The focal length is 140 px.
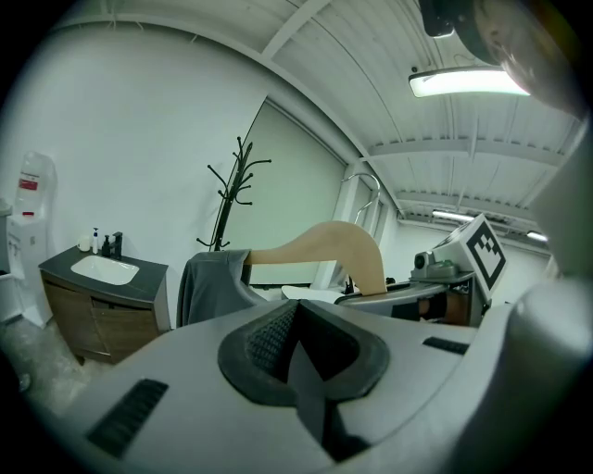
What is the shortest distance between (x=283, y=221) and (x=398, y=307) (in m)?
1.612

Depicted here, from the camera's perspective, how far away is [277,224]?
5.313 ft

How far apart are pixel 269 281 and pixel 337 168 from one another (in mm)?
2062

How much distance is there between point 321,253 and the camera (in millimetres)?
150

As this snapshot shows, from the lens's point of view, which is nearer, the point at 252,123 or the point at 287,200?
the point at 252,123

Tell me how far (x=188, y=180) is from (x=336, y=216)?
79.89 inches

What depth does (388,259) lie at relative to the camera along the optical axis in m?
4.057

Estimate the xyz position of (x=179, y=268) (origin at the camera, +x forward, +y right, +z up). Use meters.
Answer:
(0.903, -0.942, -0.266)

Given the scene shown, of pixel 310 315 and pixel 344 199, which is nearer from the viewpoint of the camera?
pixel 310 315

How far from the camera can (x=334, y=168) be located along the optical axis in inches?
83.93

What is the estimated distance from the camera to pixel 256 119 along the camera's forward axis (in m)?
1.219

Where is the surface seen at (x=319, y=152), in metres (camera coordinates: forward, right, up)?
(1.874, 0.317, 1.233)

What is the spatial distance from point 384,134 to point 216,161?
2328mm

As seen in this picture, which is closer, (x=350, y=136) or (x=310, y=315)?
(x=310, y=315)

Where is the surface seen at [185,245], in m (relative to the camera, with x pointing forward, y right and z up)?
(0.922, -0.873, -0.080)

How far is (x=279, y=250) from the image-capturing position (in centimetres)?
16.3

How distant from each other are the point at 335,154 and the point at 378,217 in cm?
228.8

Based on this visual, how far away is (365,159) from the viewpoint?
215.7 centimetres

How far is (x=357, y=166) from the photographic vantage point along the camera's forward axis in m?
2.215

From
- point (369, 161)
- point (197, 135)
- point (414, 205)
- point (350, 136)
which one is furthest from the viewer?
point (414, 205)

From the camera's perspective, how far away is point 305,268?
79.34 inches

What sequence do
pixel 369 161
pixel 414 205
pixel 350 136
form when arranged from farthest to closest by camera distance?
pixel 414 205 → pixel 369 161 → pixel 350 136

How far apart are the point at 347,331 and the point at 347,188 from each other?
2.467 meters
